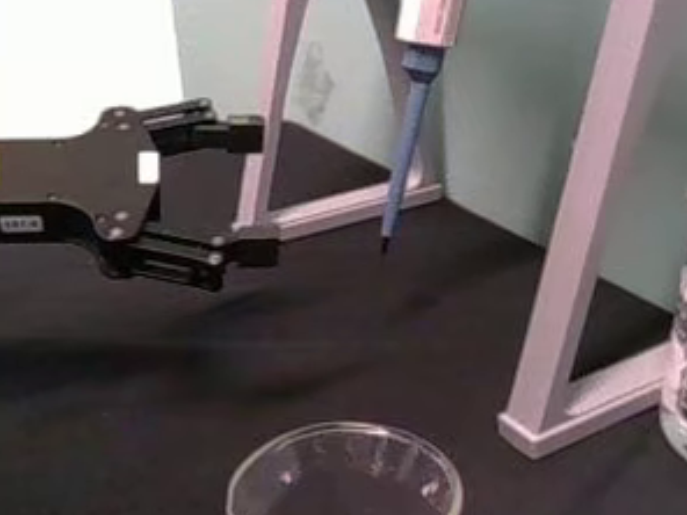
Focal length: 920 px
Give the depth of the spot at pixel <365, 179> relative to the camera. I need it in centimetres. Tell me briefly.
Roughly 74.7 cm from the viewpoint.
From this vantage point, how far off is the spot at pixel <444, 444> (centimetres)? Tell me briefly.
That's 42.4 cm.
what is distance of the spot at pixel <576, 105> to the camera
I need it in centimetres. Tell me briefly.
Roughly 56.3 cm.
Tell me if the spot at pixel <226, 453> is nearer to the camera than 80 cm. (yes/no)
yes
